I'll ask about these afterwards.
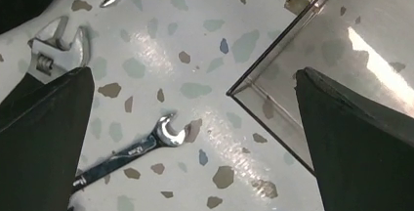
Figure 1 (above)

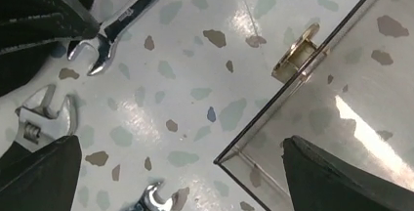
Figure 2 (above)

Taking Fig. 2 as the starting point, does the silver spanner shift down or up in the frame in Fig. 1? up
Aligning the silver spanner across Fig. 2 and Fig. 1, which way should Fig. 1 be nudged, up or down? down
